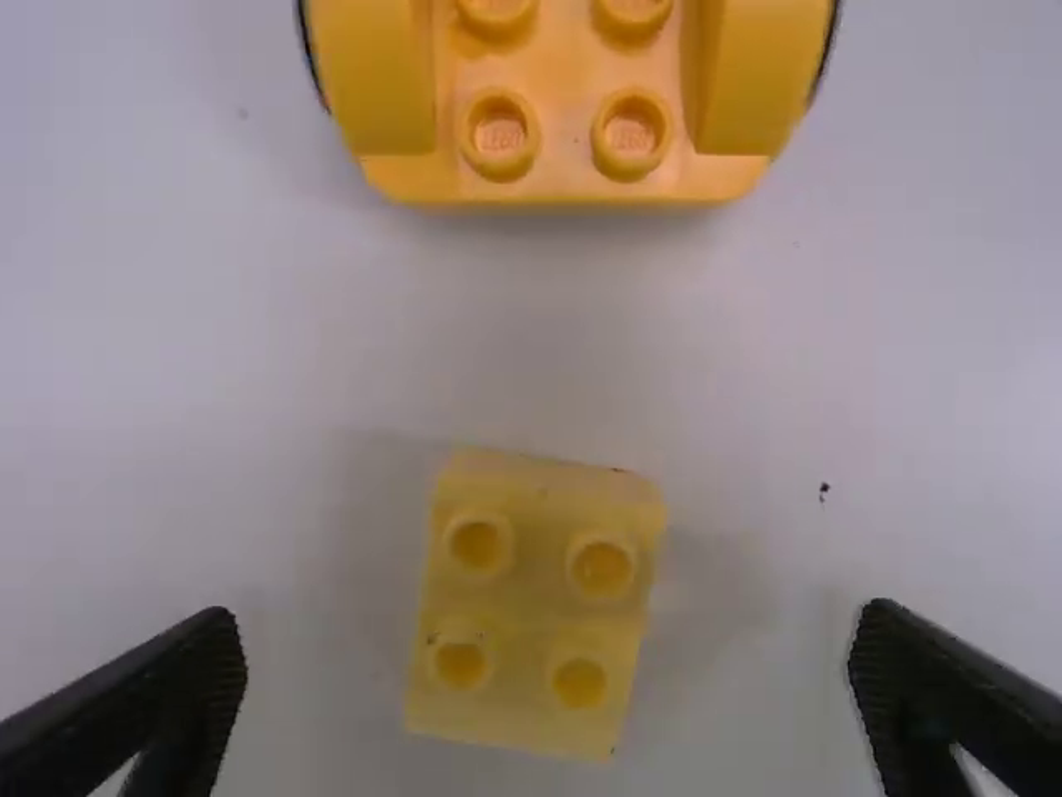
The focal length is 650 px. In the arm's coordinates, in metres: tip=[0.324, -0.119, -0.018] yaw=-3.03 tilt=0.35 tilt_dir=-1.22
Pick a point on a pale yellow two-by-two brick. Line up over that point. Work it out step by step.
Pale yellow two-by-two brick: at (531, 620)
Where the gripper would land: (548, 640)
Offset right in the picture ~ -0.002 m
Offset up in the picture ~ 0.005 m
Picture right, in the arm's axes = (cos(yaw), sin(yaw)) = (cos(-3.03), sin(-3.03)) = (-0.994, -0.111)
Picture up, in the arm's axes = (-sin(yaw), cos(yaw)) = (0.111, -0.994)
Move = offset right * picture right + offset up * picture up = -0.002 * (-0.994, -0.111) + 0.005 * (0.111, -0.994) = (0.003, -0.005) m
Target = tip + move = (0.324, -0.119) + (0.003, -0.005) = (0.327, -0.124) m
Length of the move = sqrt(0.003**2 + (-0.005)**2) = 0.006 m
Lined up before moving (within 0.02 m)? 0.006 < 0.02, so yes
